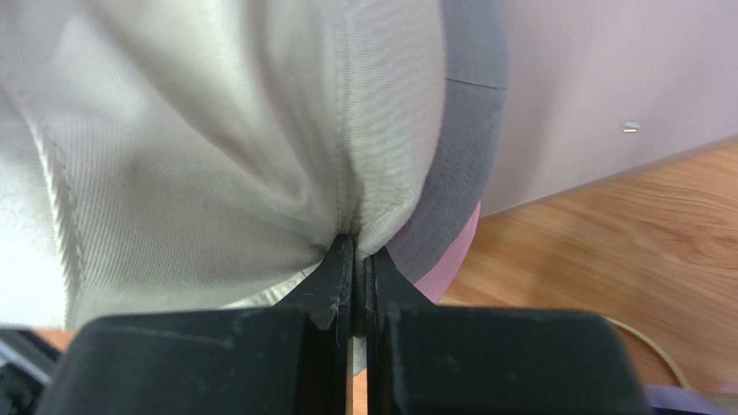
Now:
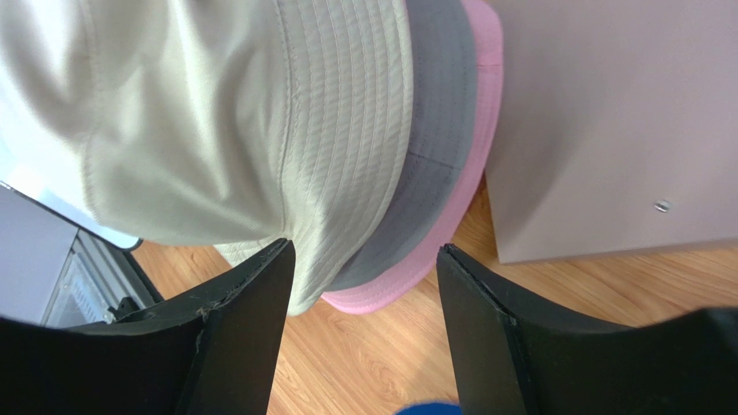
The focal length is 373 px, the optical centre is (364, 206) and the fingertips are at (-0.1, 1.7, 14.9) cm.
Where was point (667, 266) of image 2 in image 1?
[638, 187]
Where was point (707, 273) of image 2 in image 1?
[674, 186]
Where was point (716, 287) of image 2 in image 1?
[683, 198]
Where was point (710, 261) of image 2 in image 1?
[675, 174]
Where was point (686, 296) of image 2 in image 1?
[658, 212]
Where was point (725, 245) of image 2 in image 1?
[685, 157]
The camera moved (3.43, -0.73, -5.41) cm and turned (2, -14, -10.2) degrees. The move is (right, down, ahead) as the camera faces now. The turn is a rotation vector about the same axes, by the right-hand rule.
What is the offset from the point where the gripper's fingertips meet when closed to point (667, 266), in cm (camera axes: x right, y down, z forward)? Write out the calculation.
In image 1: (638, 187)
Lens distortion: small
Without the rotation = (638, 187) rotated by (-2, 14, 10.2) degrees = (811, 268)
Disparity in x = 811 - 667 = 144 px
Pixels from centre = 811 - 364 = 447 px
Depth = (focal length * move right - pixels from centre * move ahead) / disparity = (373 * 3.43 - 447 * (-5.41)) / 144 = (1279.39 - (-2418.27)) / 144 = 3697.66 / 144 = 25.7 cm
Right of the camera: about 21.2 cm
Down from the camera: about 4.2 cm
From the fingertips = (right, down, depth) - fingertips = (21.2, 4.2, 25.7) - (-0.1, 1.7, 14.9) = (21.3, 2.5, 10.8) cm
Between the fingers? no
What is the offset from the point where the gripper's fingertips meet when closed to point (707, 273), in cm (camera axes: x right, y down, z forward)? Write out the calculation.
In image 1: (674, 186)
Lens distortion: small
Without the rotation = (674, 186) rotated by (-2, 14, 10.2) degrees = (869, 277)
Disparity in x = 869 - 707 = 162 px
Pixels from centre = 869 - 364 = 505 px
Depth = (focal length * move right - pixels from centre * move ahead) / disparity = (373 * 3.43 - 505 * (-5.41)) / 162 = (1279.39 - (-2732.05)) / 162 = 4011.44 / 162 = 24.8 cm
Right of the camera: about 23.1 cm
Down from the camera: about 4.5 cm
From the fingertips = (right, down, depth) - fingertips = (23.1, 4.5, 24.8) - (-0.1, 1.7, 14.9) = (23.2, 2.8, 9.9) cm
Between the fingers? no
